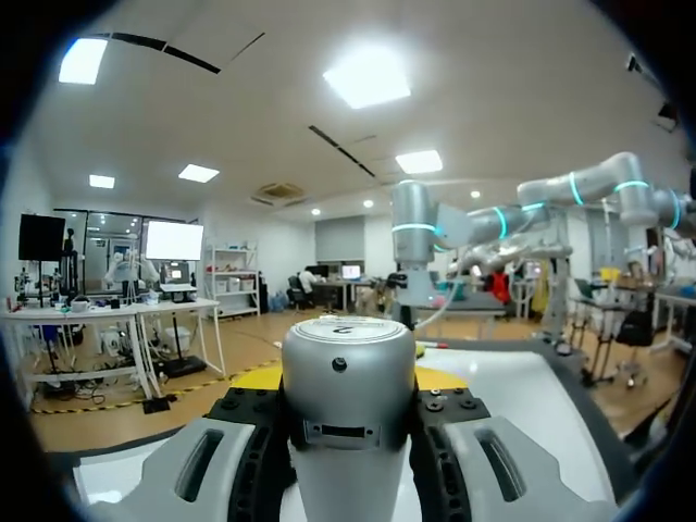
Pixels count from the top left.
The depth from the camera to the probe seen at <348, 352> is 0.2 feet.
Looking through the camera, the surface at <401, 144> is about 8.7 feet away.
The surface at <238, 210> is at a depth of 15.3 feet.
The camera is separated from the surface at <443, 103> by 5.7 feet.
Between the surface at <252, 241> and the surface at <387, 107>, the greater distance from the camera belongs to the surface at <252, 241>.
